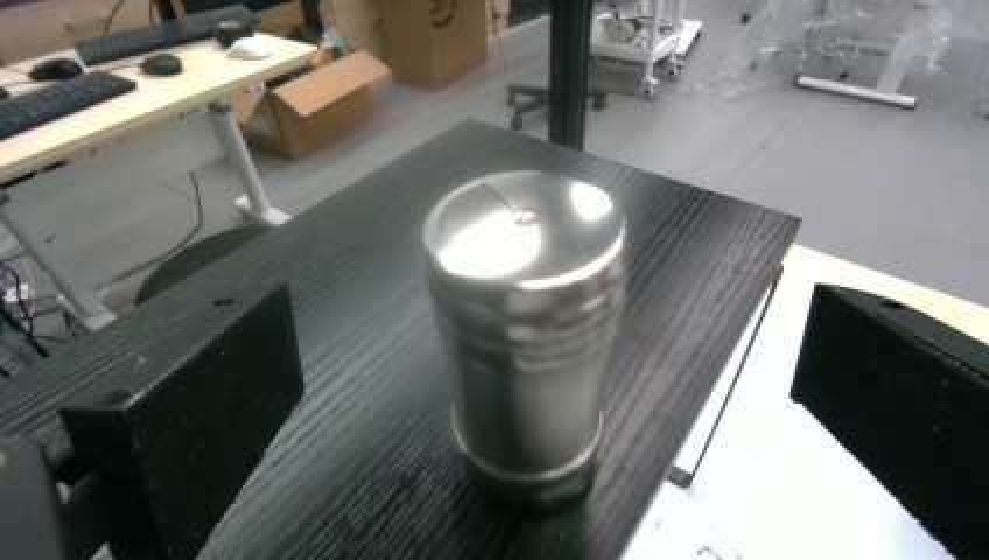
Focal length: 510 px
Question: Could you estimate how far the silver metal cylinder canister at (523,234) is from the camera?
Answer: I'd estimate 9.3 cm.

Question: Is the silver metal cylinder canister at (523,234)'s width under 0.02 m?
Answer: nope

